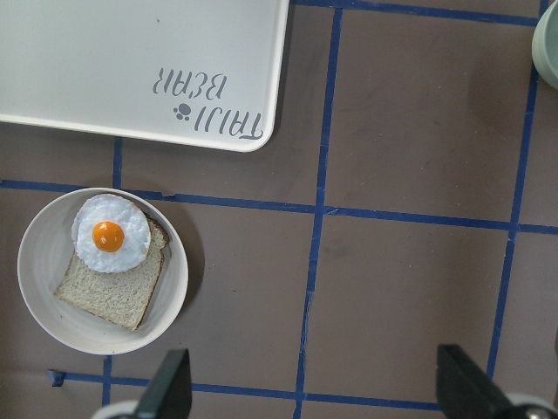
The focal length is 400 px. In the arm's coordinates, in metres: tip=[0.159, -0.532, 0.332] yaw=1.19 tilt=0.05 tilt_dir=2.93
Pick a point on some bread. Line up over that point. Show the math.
Bread: pixel (117, 297)
Spot straight below the gripper: (294, 244)
Offset right in the picture ≈ -0.211 m
Offset up in the picture ≈ -0.057 m
Picture right, in the arm's axes = (cos(yaw), sin(yaw)) = (cos(1.19), sin(1.19)) = (0.372, 0.928)
Picture up, in the arm's axes = (-sin(yaw), cos(yaw)) = (-0.928, 0.372)
Move = offset right × picture right + offset up × picture up = -0.211 × (0.372, 0.928) + (-0.057) × (-0.928, 0.372) = (-0.026, -0.217) m
New position = tip + move = (0.159, -0.532) + (-0.026, -0.217) = (0.133, -0.749) m
Length of the move = √((-0.026)² + (-0.217)²) = 0.219 m
Already lined up (within 0.02 m)? 0.219 ≥ 0.02, so no
